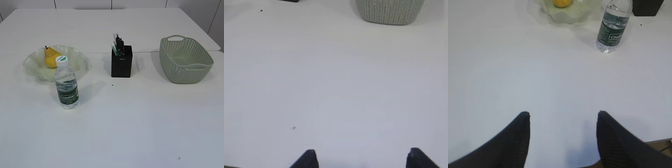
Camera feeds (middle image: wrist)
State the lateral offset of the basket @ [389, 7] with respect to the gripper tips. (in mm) Right: 64 millimetres.
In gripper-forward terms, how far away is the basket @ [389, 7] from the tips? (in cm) 40.8 centimetres.
